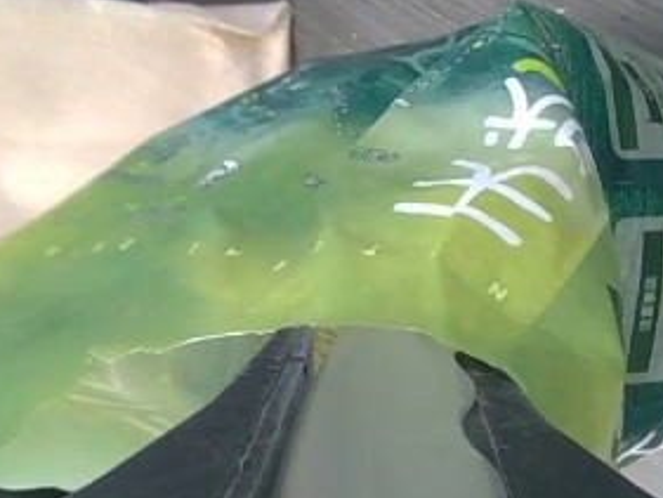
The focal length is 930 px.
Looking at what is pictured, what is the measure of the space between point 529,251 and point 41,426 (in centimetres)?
8.9

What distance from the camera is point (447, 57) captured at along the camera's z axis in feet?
0.750

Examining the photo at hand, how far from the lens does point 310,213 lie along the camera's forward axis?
0.608 ft

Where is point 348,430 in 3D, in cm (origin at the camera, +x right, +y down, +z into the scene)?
(0.2, 2.1, 10.7)

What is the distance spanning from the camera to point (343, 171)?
198 millimetres

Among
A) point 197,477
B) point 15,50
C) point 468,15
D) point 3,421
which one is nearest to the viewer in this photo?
point 197,477

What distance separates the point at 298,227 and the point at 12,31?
0.320 metres

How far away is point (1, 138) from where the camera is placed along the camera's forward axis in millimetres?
459

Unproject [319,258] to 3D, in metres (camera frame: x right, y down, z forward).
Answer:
(-0.002, 0.002, 0.171)

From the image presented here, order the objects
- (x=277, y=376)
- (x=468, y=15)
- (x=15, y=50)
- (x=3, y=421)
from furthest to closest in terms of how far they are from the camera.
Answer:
1. (x=15, y=50)
2. (x=468, y=15)
3. (x=3, y=421)
4. (x=277, y=376)

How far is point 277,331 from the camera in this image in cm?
14.8

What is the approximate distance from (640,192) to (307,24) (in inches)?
11.66

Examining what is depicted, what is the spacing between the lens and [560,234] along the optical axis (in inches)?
6.75

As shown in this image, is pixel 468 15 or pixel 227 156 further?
pixel 468 15

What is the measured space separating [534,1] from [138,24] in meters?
0.211

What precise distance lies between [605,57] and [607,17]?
11.4 centimetres

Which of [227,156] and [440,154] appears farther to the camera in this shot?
[227,156]

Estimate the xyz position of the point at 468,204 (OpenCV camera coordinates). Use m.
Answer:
(0.026, -0.009, 0.177)

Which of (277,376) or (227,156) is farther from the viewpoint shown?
(227,156)

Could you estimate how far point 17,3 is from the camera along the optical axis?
447 mm

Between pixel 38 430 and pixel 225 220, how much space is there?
58 mm

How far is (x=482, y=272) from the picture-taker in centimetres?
16.3

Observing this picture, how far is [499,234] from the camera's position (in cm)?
16.9
